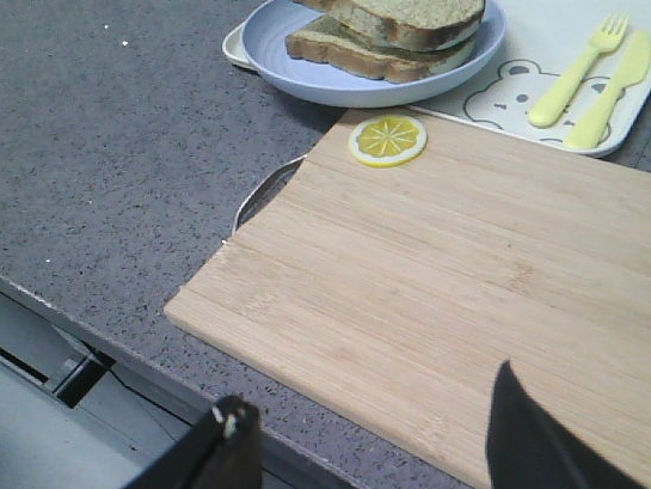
[INFO] offset from gripper axis to the bread at (323, 41) (centimetres): left by 3.6, up by 7.9
[INFO] depth of the lemon slice at (387, 140) (centimetres): 43.8
[INFO] L/R offset to the lemon slice at (387, 140) (centimetres): right by 1.6
[INFO] gripper advance to level with the wooden cutting board at (379, 289) (centimetres): 23.4
